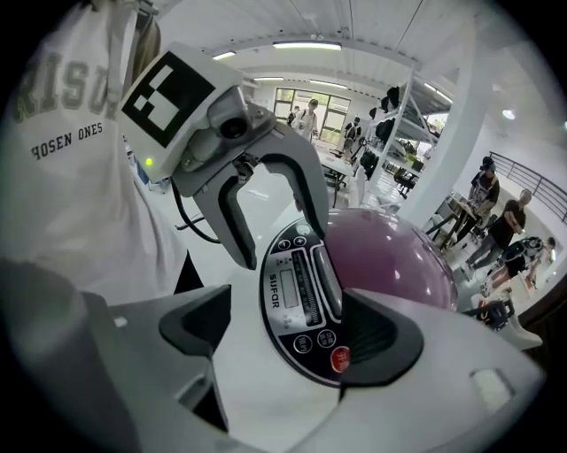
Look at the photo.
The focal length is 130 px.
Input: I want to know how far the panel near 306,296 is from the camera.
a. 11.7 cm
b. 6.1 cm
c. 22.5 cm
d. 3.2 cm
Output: a. 11.7 cm
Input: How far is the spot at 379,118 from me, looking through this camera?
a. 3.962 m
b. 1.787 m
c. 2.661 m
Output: b. 1.787 m
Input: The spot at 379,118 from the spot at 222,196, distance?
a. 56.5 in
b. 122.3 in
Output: b. 122.3 in
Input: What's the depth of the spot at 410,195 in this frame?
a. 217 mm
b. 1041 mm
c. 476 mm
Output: b. 1041 mm
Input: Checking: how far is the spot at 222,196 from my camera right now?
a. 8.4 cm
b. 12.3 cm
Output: b. 12.3 cm
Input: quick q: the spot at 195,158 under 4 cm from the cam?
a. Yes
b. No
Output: b. No
